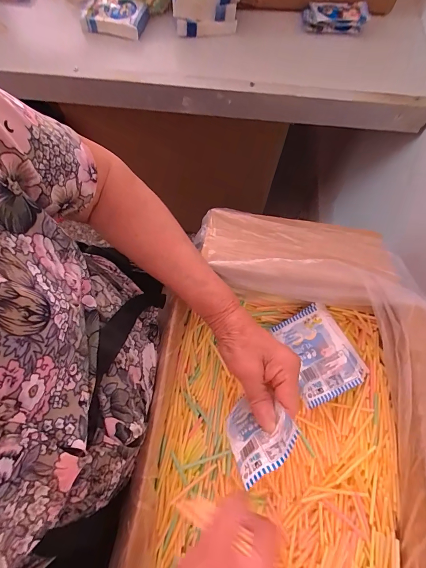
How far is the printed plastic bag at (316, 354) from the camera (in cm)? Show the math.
Edges: (297, 313), (340, 394)
Actual span ~ 11.4 cm
Span in the image = sqrt((340 - 297)**2 + (394 - 313)**2) = 92 px
Focal length ~ 310 px
Depth = focal length * actual span / span in the image = 310 * 11.4 / 92 = 38.4 cm
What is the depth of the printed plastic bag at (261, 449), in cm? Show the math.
Edges: (245, 398), (245, 489)
Actual span ~ 8.7 cm
Span in the image = 489 - 398 = 91 px
Depth = focal length * actual span / span in the image = 310 * 8.7 / 91 = 29.6 cm
